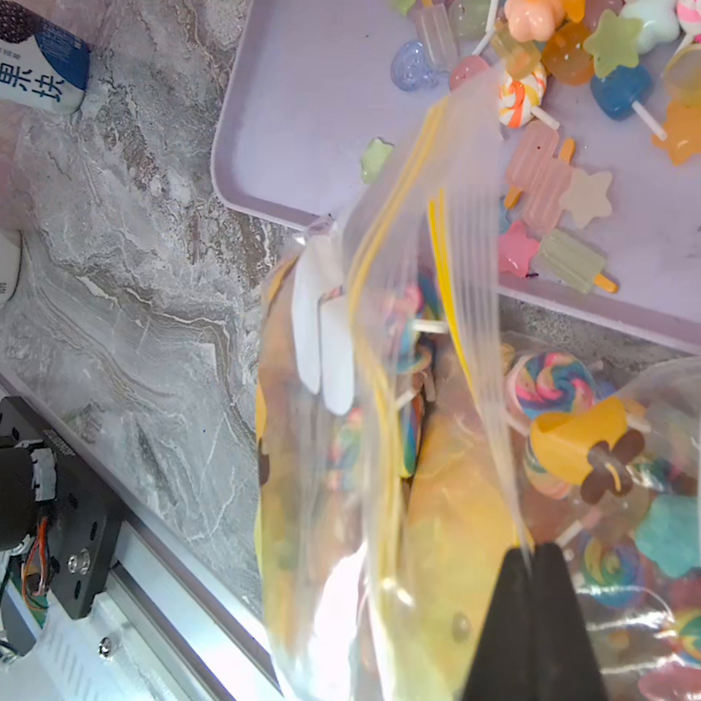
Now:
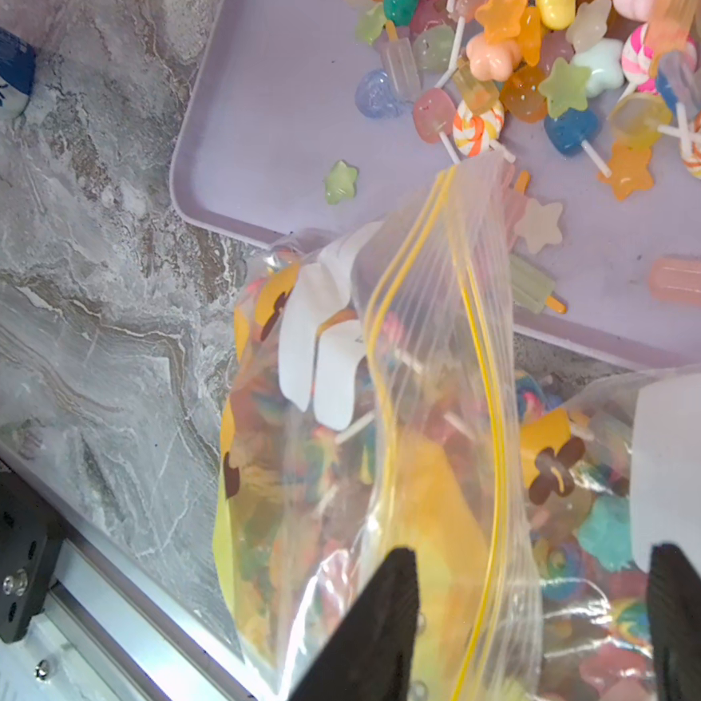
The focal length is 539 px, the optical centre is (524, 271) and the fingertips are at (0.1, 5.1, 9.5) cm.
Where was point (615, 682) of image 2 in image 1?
out of view
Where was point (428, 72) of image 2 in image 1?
[465, 39]
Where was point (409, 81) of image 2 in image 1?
[445, 49]
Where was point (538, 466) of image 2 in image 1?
[590, 461]
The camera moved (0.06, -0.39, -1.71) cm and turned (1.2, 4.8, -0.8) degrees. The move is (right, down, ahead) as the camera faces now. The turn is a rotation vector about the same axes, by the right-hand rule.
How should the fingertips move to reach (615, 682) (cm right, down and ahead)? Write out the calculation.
In image 1: out of view, so can't triangulate
Estimated depth ≈ 16.1 cm
Right of the camera ≈ 2.7 cm
Down from the camera ≈ 11.5 cm
From the fingertips = (right, down, depth) - fingertips = (2.7, 11.5, 16.1) - (0.1, 5.1, 9.5) = (2.6, 6.4, 6.6) cm
Between the fingers? no
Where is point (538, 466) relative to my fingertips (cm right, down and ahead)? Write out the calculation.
In image 1: (590, 461)
Lens distortion: small
Corrected for the turn = (590, 461) rotated by (-1.2, -4.8, 0.8) degrees = (542, 473)
Shift in y = 473 - 466 = 7 px, too small to triangulate
Estimated depth ≈ 16.0 cm
Right of the camera ≈ 0.4 cm
Down from the camera ≈ 5.4 cm
From the fingertips = (right, down, depth) - fingertips = (0.4, 5.4, 16.0) - (0.1, 5.1, 9.5) = (0.3, 0.3, 6.5) cm
Between the fingers? no
